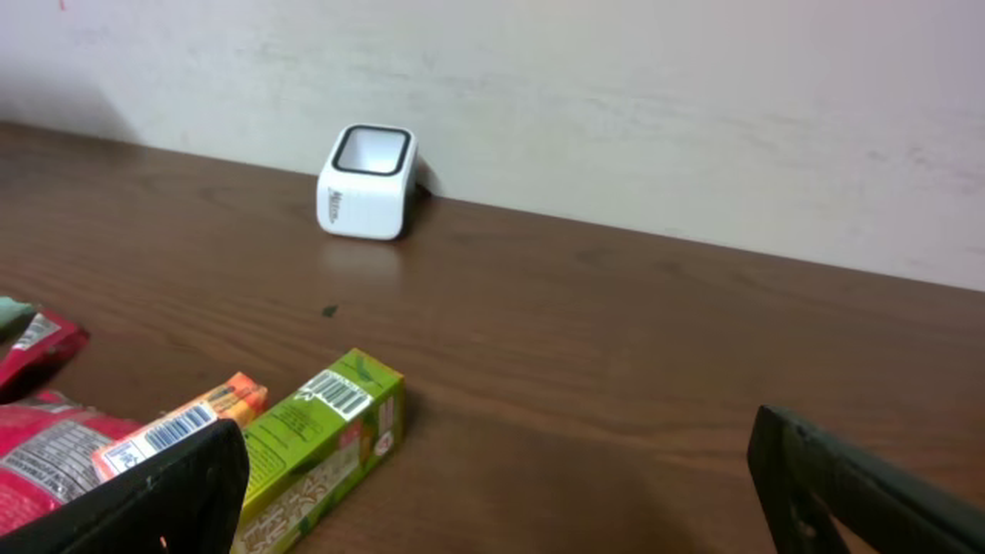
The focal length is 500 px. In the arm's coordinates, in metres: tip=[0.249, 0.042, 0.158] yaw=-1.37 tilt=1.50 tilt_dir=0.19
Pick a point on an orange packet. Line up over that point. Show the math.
Orange packet: pixel (234, 400)
Where the gripper would land: below the image
Error right in the image: about -0.114 m
Error up in the image: about 0.116 m
Image right, in the arm's axes = (cos(yaw), sin(yaw)) = (cos(-1.37), sin(-1.37)) = (0.199, -0.980)
Image up, in the arm's axes = (-sin(yaw), cos(yaw)) = (0.980, 0.199)
Move = error right * image right + error up * image up = -0.114 * (0.199, -0.980) + 0.116 * (0.980, 0.199) = (0.091, 0.135) m
Goal = tip + move = (0.249, 0.042) + (0.091, 0.135) = (0.340, 0.177) m
Length of the move = sqrt(0.091^2 + 0.135^2) = 0.163 m
Already lined up (within 0.02 m)? 0.163 >= 0.02, so no
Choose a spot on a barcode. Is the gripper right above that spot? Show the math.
Barcode: pixel (336, 391)
Where the gripper would land: below the image
Error right in the image: about -0.067 m
Error up in the image: about 0.125 m
Image right, in the arm's axes = (cos(yaw), sin(yaw)) = (cos(-1.37), sin(-1.37)) = (0.199, -0.980)
Image up, in the arm's axes = (-sin(yaw), cos(yaw)) = (0.980, 0.199)
Move = error right * image right + error up * image up = -0.067 * (0.199, -0.980) + 0.125 * (0.980, 0.199) = (0.109, 0.091) m
Goal = tip + move = (0.249, 0.042) + (0.109, 0.091) = (0.358, 0.133) m
Length of the move = sqrt(0.109^2 + 0.091^2) = 0.142 m
Lined up (within 0.02 m)? 0.142 >= 0.02, so no
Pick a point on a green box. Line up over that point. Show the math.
Green box: pixel (327, 436)
Where the gripper would land: below the image
Error right in the image: about -0.065 m
Error up in the image: about 0.098 m
Image right, in the arm's axes = (cos(yaw), sin(yaw)) = (cos(-1.37), sin(-1.37)) = (0.199, -0.980)
Image up, in the arm's axes = (-sin(yaw), cos(yaw)) = (0.980, 0.199)
Move = error right * image right + error up * image up = -0.065 * (0.199, -0.980) + 0.098 * (0.980, 0.199) = (0.083, 0.083) m
Goal = tip + move = (0.249, 0.042) + (0.083, 0.083) = (0.332, 0.125) m
Length of the move = sqrt(0.083^2 + 0.083^2) = 0.117 m
Already lined up (within 0.02 m)? 0.117 >= 0.02, so no
